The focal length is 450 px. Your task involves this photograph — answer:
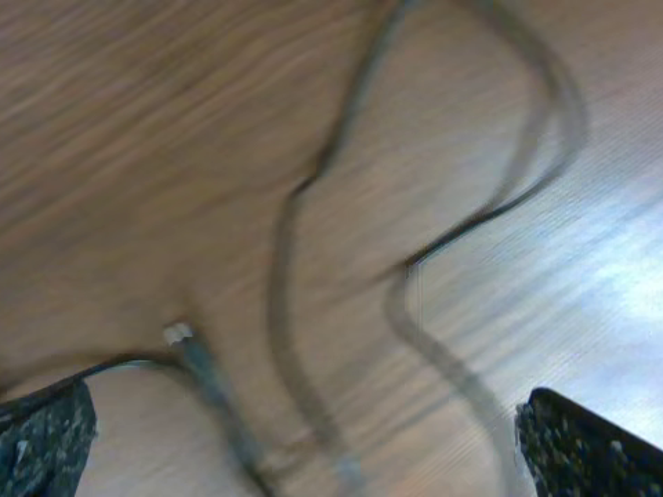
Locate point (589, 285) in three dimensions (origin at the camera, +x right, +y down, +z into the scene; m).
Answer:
(0.126, 0.018, 0.222)

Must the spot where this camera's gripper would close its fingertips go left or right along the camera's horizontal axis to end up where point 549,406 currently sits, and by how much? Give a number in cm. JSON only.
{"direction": "right", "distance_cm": 4.7}

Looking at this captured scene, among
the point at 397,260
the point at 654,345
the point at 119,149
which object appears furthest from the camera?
the point at 654,345

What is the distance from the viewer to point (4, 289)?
16.6cm

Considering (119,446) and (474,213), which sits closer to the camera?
(119,446)

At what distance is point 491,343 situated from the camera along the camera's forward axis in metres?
0.212

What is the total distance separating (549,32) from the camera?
0.689 feet

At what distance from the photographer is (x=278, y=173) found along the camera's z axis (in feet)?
0.611

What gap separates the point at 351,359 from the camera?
19.8 centimetres

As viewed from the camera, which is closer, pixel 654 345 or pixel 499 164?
pixel 499 164

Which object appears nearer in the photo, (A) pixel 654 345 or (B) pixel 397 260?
(B) pixel 397 260

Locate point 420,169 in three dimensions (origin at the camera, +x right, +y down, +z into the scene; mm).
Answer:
(39, -35, 200)

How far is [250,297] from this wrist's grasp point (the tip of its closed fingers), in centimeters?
9.7

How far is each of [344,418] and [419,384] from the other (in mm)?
37

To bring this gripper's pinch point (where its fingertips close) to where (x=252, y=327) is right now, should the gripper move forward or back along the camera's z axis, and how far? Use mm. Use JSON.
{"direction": "forward", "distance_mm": 92}

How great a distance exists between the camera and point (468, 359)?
21.0 cm

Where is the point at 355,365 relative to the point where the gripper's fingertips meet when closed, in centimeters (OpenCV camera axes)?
(1.4, 1.8, 10.3)

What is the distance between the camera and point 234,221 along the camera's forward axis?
183mm

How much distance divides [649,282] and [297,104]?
196 mm

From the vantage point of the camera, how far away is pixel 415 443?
0.207 metres

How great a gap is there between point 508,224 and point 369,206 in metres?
0.068

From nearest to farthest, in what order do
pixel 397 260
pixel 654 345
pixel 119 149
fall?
pixel 119 149, pixel 397 260, pixel 654 345

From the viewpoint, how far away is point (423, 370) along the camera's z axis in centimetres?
20.6

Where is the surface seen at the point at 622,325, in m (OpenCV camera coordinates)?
(0.146, 0.039, 0.228)

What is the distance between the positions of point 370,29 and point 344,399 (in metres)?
0.161

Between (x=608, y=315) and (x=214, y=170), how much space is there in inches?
7.93

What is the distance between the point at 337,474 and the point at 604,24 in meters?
0.245
